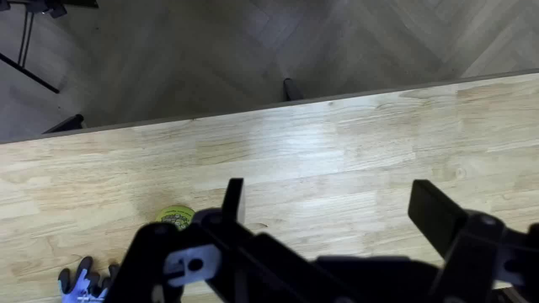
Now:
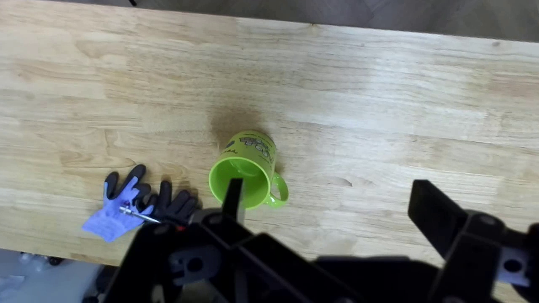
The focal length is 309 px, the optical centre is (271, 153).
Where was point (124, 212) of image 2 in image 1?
[82, 301]
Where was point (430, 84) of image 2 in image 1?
[296, 140]
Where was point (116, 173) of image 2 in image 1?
[67, 269]
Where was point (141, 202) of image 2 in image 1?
[97, 287]
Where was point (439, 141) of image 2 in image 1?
[319, 177]
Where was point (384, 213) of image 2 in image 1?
[300, 240]
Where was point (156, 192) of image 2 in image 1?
[108, 275]
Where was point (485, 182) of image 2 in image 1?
[365, 198]
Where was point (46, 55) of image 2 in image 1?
out of view
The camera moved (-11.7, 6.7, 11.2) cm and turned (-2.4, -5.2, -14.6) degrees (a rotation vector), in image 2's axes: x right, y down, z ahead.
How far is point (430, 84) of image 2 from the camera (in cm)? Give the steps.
In image 1: (296, 140)
Lens distortion: small
Corrected for the turn = (296, 140) rotated by (2.4, 5.2, 14.6) degrees = (328, 137)
Shift in x = 328 − 430 = -102 px
Pixels from centre = 328 − 271 = 57 px
Depth = (focal length × move right − pixels from centre × move ahead) / shift = (309 × (-11.7) − 57 × 11.2) / (-102) = (-3615.3 − 638.4) / (-102) = -4253.7 / (-102) = 41.7 cm
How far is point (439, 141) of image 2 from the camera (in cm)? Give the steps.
In image 1: (319, 177)
Lens distortion: small
Corrected for the turn = (319, 177) rotated by (2.4, 5.2, 14.6) degrees = (342, 180)
Shift in x = 342 − 439 = -97 px
Pixels from centre = 342 − 271 = 71 px
Depth = (focal length × move right − pixels from centre × move ahead) / shift = (309 × (-11.7) − 71 × 11.2) / (-97) = (-3615.3 − 795.2) / (-97) = -4410.5 / (-97) = 45.5 cm
